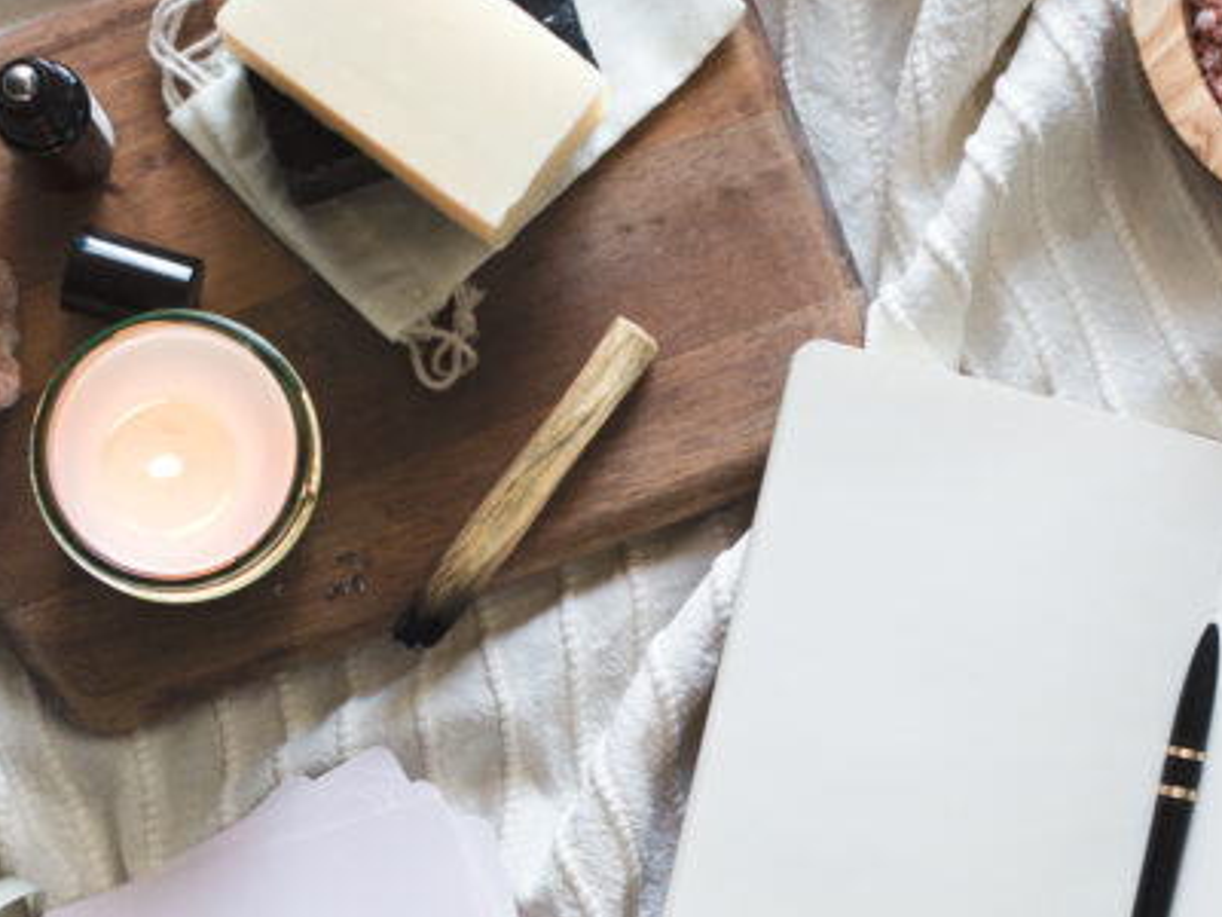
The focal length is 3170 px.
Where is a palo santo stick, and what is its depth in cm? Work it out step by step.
Position in the image: (526, 484)
Endpoints: (404, 643), (643, 331)
Size in pixels = √((643 - 404)² + (643 - 331)²) = 393 px
Real size ≈ 10.2 cm
Distance from the camera = focal length × real size / size in pixels = 3170 × 10.2 / 393 = 82.3 cm
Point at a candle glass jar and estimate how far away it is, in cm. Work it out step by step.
Position in the image: (178, 456)
Endpoints: (29, 420), (322, 496)
Size in pixels = √((322 - 29)² + (496 - 420)²) = 303 px
Real size ≈ 7.6 cm
Distance from the camera = focal length × real size / size in pixels = 3170 × 7.6 / 303 = 79.5 cm
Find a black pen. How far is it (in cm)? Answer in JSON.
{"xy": [1156, 884], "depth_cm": 81.3}
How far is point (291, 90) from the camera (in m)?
0.791
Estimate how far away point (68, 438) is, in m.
0.793
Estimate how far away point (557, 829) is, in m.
0.831
